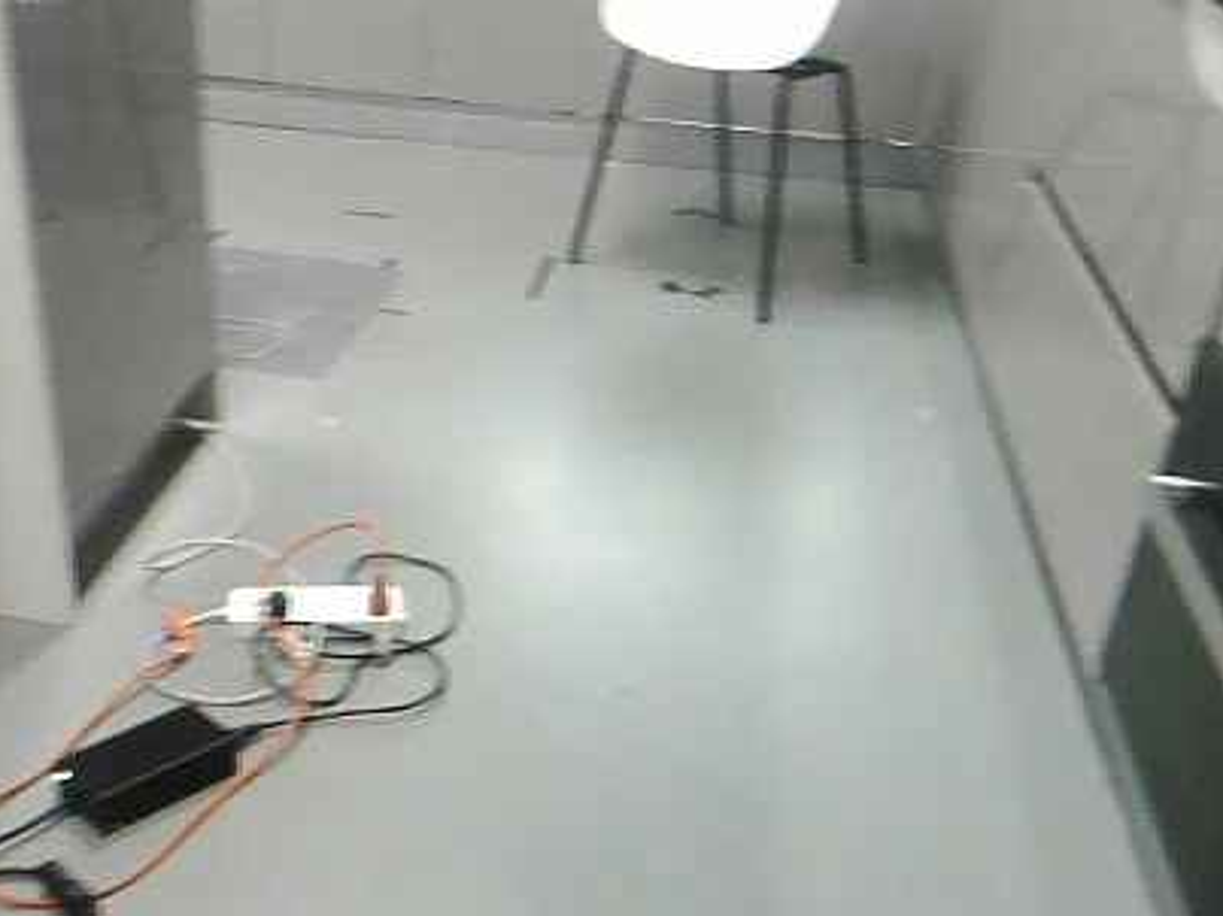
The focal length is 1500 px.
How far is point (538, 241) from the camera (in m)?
3.263
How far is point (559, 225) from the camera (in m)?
3.382
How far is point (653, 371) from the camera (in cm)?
268.1
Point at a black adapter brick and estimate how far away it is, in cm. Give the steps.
Position in the image: (174, 756)
Edge pixels: (66, 803), (224, 734)
Apparent size = √((224 - 66)² + (803 - 734)²) = 172 px
Real size ≈ 17.7 cm
Depth = focal length · real size / apparent size = 1500 · 17.7 / 172 = 154.4 cm
